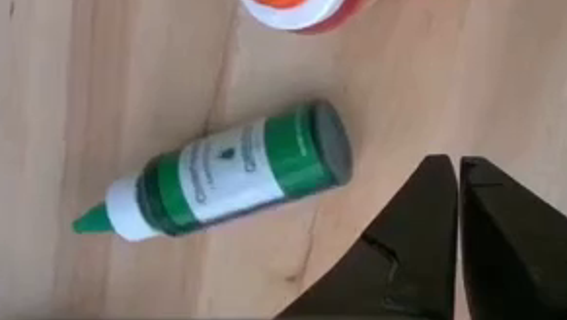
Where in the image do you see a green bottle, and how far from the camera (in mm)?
[225, 174], 249 mm

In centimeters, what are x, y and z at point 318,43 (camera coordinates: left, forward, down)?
(-1.5, 25.7, -4.7)

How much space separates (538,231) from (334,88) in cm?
19.0

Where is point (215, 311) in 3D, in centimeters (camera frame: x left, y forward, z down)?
(2.9, 31.0, 6.8)

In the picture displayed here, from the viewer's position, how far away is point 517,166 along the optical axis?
250 mm

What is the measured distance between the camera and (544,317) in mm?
63

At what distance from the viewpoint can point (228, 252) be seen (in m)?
0.30

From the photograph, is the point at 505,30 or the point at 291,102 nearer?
the point at 505,30

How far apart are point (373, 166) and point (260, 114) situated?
2.06 inches

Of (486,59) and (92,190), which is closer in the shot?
(486,59)

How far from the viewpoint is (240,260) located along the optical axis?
29.8cm

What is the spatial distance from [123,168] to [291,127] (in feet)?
0.31

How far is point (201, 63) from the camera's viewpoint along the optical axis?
27.3cm

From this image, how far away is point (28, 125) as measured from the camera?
305 mm

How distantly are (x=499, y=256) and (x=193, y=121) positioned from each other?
21.7cm

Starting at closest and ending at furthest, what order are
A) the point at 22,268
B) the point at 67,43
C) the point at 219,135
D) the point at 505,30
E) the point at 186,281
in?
the point at 505,30 → the point at 219,135 → the point at 67,43 → the point at 186,281 → the point at 22,268

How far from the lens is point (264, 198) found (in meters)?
0.25

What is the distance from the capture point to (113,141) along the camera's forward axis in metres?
0.30
